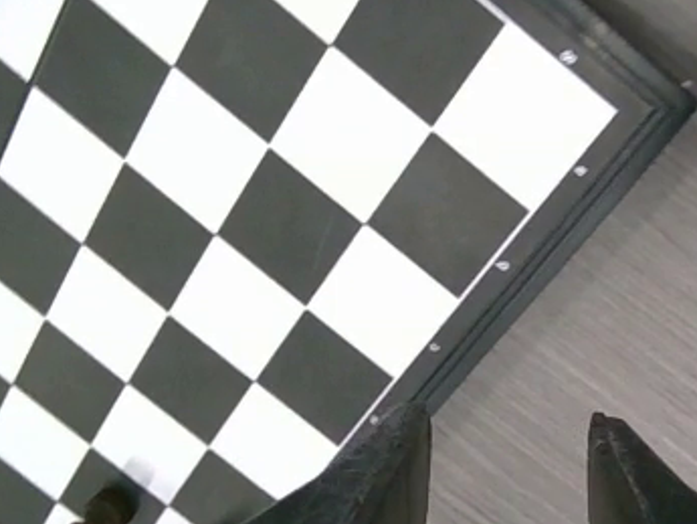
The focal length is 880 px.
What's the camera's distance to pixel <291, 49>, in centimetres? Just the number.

25.4

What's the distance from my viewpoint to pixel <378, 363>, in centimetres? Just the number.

27.5

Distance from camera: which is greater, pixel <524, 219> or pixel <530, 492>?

pixel <530, 492>

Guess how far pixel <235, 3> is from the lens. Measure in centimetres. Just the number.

25.6

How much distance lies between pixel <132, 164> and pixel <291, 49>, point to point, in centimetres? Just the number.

6.7

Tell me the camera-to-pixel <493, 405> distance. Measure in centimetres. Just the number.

28.7

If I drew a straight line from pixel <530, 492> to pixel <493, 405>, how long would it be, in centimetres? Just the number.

3.5

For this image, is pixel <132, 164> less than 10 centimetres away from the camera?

No

